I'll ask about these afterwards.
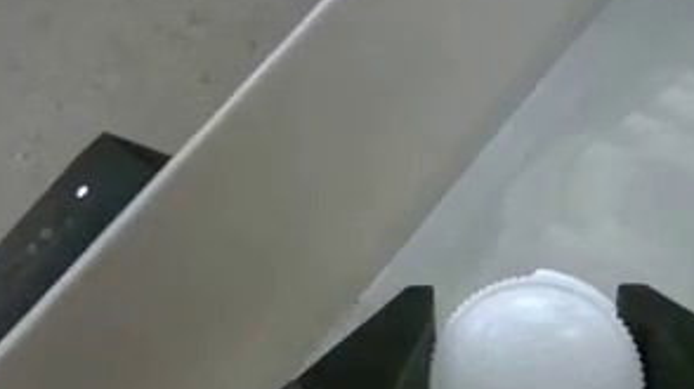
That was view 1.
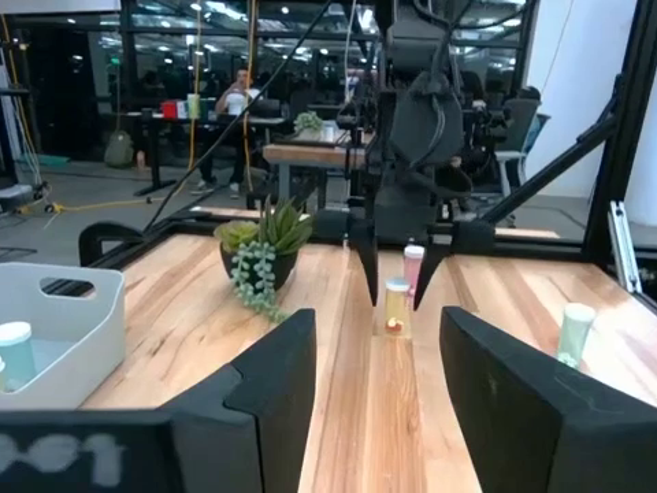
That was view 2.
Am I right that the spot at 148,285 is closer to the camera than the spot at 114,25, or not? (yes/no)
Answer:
Yes
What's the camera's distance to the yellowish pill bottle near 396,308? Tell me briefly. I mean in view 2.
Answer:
Around 48.3 centimetres.
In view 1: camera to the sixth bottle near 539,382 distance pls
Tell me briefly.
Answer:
Close to 8.5 centimetres.
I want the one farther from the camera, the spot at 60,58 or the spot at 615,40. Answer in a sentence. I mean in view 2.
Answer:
That's the spot at 60,58.
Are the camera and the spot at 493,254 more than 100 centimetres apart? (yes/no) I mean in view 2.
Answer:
No
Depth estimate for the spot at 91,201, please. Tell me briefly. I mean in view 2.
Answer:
362.0 centimetres.
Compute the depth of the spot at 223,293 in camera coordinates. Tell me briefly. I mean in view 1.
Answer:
Somewhere near 12.5 centimetres.
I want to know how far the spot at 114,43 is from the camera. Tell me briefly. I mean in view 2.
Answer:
About 394.1 centimetres from the camera.
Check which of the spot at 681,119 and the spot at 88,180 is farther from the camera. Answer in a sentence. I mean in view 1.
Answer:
The spot at 88,180 is farther.
